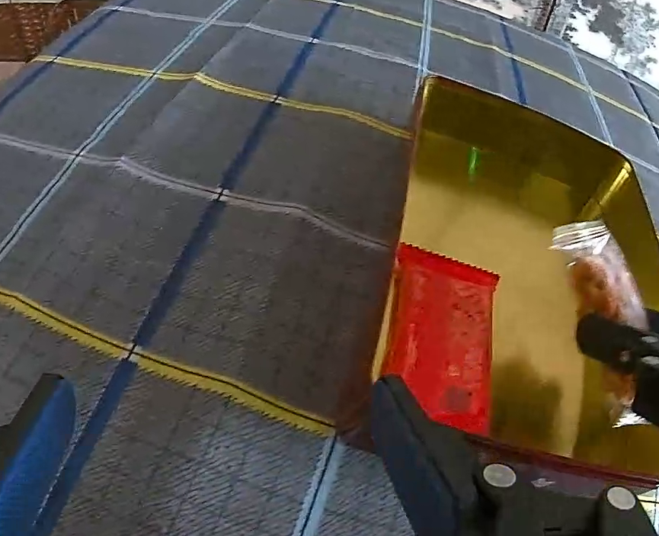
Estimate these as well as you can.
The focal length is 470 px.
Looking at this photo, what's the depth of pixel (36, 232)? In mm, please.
Approximately 226 millimeters
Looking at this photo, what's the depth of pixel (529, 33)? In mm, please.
Approximately 521 millimeters
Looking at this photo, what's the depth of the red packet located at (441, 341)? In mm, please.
Approximately 218 millimeters
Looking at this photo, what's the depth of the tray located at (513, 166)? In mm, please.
Approximately 331 millimeters
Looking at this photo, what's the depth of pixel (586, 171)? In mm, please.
Approximately 316 millimeters
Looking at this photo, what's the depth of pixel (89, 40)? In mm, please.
Approximately 350 millimeters
